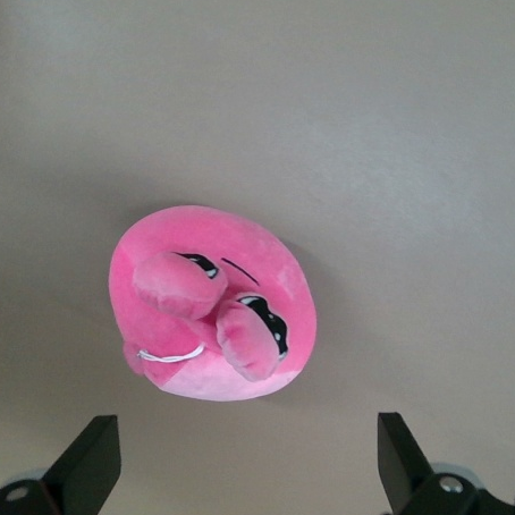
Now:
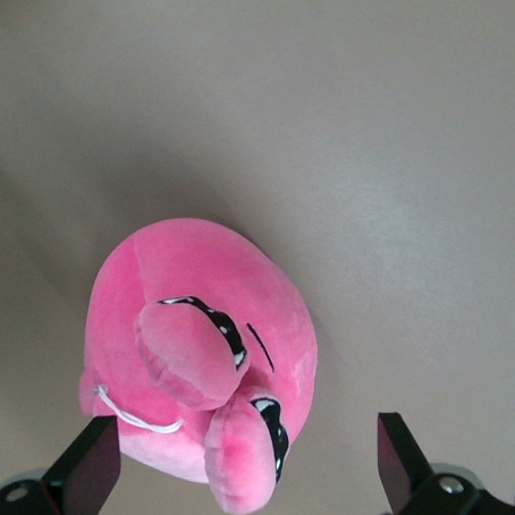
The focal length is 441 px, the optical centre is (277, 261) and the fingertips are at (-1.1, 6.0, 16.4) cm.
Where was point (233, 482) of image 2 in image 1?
[242, 354]
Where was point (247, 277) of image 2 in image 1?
[209, 227]
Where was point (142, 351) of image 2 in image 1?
[142, 295]
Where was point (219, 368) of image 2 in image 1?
[194, 279]
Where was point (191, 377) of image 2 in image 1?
[175, 291]
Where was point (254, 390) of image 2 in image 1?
[238, 294]
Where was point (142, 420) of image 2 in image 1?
[177, 355]
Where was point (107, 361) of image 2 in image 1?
[137, 331]
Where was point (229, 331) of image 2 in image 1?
[200, 260]
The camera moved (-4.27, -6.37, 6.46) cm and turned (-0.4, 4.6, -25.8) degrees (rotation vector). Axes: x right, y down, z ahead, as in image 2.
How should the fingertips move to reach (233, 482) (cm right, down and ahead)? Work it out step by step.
Match in image 1: (242, 354)
Lens distortion: small
With the camera's turn undone = (242, 354) rotated by (0.4, -4.6, 25.8) degrees = (170, 319)
Parallax in y = 319 - 482 = -163 px
Pixels from centre = 319 - 261 = 58 px
Depth = (focal length * move down - pixels from centre * move ahead) / parallax = (441 * (-6.37) - 58 * 6.46) / (-163) = (-2809.17 - 374.68) / (-163) = -3183.85 / (-163) = 19.5 cm
Right of the camera = (x - centre x) * depth / focal length = (233 - 277) * 19.5 / 441 = -1.9 cm
Down from the camera = (y - centre y) * depth / focal length = (482 - 261) * 19.5 / 441 = 9.8 cm
From the fingertips = (right, down, depth) - fingertips = (-1.9, 9.8, 19.5) - (-1.1, 6.0, 16.4) = (-0.8, 3.8, 3.1) cm
Between the fingers? no
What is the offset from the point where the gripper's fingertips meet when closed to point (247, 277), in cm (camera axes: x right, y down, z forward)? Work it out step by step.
Match in image 1: (209, 227)
Lens distortion: small
With the camera's turn undone = (209, 227) rotated by (0.4, -4.6, 25.8) degrees = (196, 189)
Parallax in y = 189 - 277 = -88 px
Pixels from centre = 189 - 261 = -72 px
Depth = (focal length * move down - pixels from centre * move ahead) / parallax = (441 * (-6.37) - (-72) * 6.46) / (-88) = (-2809.17 - (-465.12)) / (-88) = -2344.05 / (-88) = 26.6 cm
Right of the camera = (x - centre x) * depth / focal length = (247 - 277) * 26.6 / 441 = -1.8 cm
Down from the camera = (y - centre y) * depth / focal length = (277 - 261) * 26.6 / 441 = 1.0 cm
From the fingertips = (right, down, depth) - fingertips = (-1.8, 1.0, 26.6) - (-1.1, 6.0, 16.4) = (-0.7, -5.0, 10.2) cm
Between the fingers? no
